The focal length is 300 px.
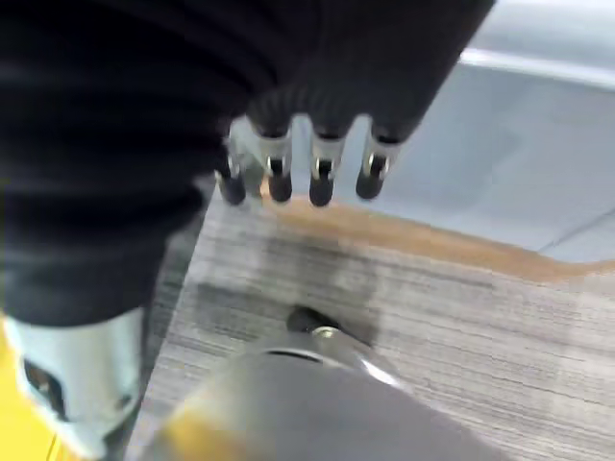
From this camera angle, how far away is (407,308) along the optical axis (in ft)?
1.792

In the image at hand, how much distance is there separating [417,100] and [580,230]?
286 mm

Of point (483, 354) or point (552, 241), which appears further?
point (483, 354)

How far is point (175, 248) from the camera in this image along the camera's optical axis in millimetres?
661

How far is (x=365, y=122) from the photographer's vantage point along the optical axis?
0.737 feet

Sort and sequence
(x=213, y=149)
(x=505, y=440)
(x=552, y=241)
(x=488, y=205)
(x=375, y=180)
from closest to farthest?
1. (x=213, y=149)
2. (x=375, y=180)
3. (x=488, y=205)
4. (x=552, y=241)
5. (x=505, y=440)

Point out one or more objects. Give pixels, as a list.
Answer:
- grey carpet floor [404,298]

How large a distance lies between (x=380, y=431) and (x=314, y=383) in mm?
43

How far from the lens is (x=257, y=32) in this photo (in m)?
0.052

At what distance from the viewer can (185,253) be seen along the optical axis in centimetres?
65.4

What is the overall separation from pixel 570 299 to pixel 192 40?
0.667 metres

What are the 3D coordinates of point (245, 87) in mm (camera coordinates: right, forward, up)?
(-10, 61, 32)

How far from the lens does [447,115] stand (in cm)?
16.8

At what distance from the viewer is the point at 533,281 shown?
1.700 feet

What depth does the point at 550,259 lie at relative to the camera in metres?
0.392

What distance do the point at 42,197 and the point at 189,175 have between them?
2.5 centimetres

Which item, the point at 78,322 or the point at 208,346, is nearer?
the point at 78,322

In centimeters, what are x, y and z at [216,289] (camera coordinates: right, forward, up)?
(-15.8, 62.4, -9.0)
